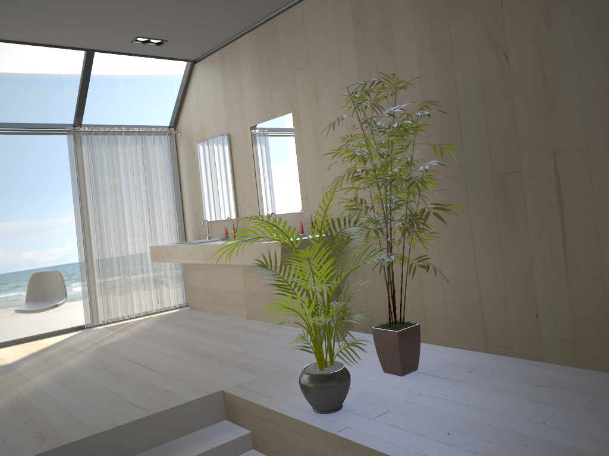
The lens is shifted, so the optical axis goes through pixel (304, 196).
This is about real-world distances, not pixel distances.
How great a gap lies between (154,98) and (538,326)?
1467 cm

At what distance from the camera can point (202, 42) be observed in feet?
17.1

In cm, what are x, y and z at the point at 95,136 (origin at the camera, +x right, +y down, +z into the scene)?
(-223, -64, 562)

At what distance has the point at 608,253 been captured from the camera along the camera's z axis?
268 cm

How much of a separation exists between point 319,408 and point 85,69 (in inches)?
163

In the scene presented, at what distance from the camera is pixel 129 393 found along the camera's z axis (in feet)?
10.5

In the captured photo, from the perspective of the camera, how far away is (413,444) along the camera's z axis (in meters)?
2.15

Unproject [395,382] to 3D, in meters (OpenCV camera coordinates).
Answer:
(0.50, 1.03, 2.91)

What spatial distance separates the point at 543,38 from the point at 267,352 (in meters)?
2.69

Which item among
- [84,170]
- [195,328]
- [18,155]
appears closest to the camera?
[195,328]

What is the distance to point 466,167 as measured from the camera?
327 centimetres

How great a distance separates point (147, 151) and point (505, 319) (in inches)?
168

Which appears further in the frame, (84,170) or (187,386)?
(84,170)

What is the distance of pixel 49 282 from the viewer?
5000 millimetres

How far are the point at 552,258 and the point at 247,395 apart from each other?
185 centimetres

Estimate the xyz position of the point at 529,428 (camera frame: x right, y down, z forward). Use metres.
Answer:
(0.93, 0.97, 2.18)

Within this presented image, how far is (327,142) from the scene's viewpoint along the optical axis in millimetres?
4239

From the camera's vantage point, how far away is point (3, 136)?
46.4 feet

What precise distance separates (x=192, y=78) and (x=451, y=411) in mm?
4570

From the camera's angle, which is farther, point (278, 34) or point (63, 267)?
point (63, 267)

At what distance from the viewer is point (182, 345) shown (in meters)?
4.28

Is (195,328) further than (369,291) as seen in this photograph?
Yes

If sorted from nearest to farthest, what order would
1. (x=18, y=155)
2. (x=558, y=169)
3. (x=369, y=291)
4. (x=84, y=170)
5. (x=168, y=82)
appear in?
(x=558, y=169) < (x=369, y=291) < (x=84, y=170) < (x=18, y=155) < (x=168, y=82)
